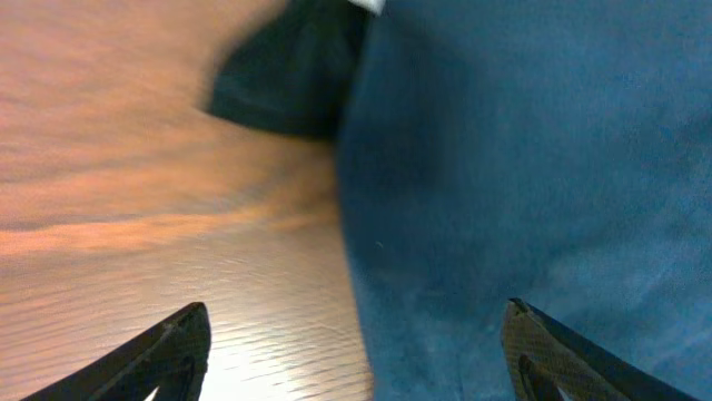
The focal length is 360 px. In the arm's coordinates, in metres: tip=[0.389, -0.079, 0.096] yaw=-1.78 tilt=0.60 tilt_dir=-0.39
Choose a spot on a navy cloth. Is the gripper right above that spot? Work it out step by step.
Navy cloth: pixel (523, 167)
Spot straight below the gripper: (329, 292)
Error right in the image ≈ 0.097 m
Error up in the image ≈ 0.066 m
Image right, in the arm's axes = (cos(yaw), sin(yaw)) = (cos(-1.78), sin(-1.78)) = (-0.208, -0.978)
Image up, in the arm's axes = (-sin(yaw), cos(yaw)) = (0.978, -0.208)
Move = error right × image right + error up × image up = 0.097 × (-0.208, -0.978) + 0.066 × (0.978, -0.208) = (0.044, -0.109) m
Goal = tip + move = (0.389, -0.079) + (0.044, -0.109) = (0.433, -0.188) m
Length of the move = √(0.044² + (-0.109)²) = 0.118 m
Lined up (within 0.02 m)? 0.118 ≥ 0.02, so no
